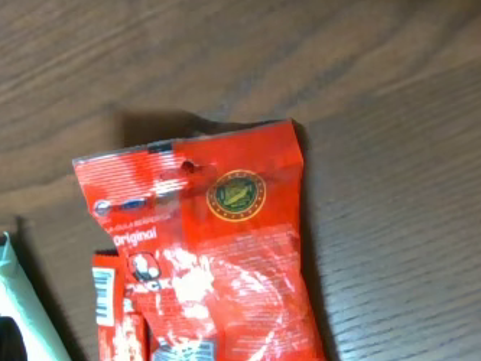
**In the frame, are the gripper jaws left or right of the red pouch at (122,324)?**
right

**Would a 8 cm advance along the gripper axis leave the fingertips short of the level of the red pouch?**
Yes

